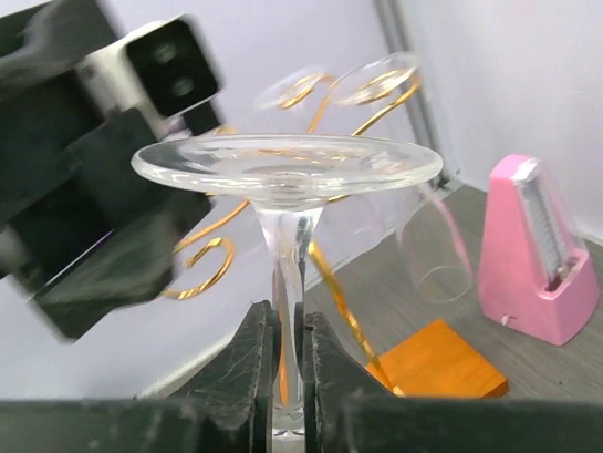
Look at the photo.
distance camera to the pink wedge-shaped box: 491 millimetres
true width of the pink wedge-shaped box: 115 millimetres
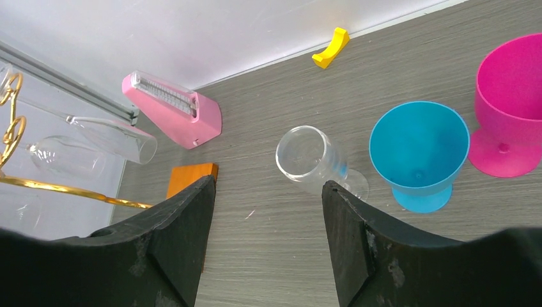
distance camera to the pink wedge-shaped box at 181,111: 555 millimetres
